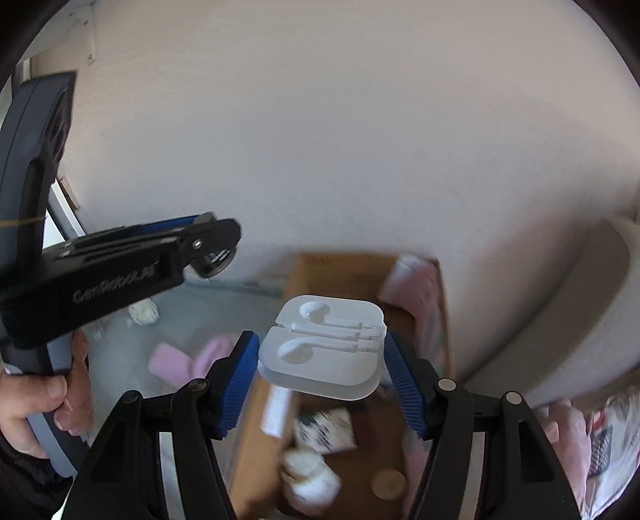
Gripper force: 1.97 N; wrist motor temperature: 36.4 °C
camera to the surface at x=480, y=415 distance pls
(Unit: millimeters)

57 mm.

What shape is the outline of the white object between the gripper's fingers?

A rounded rectangle

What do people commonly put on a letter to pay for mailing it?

A postage stamp

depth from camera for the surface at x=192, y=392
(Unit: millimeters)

68 mm.

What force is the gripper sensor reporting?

The gripper force sensor is reporting 1.97 N.

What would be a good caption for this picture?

A black gripper with blue pads holds a white molded case above an open cardboard box.

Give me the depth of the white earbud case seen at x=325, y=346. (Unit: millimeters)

115 mm.

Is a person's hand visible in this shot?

Yes, at the left edge

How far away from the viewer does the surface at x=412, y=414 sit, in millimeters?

71 mm.

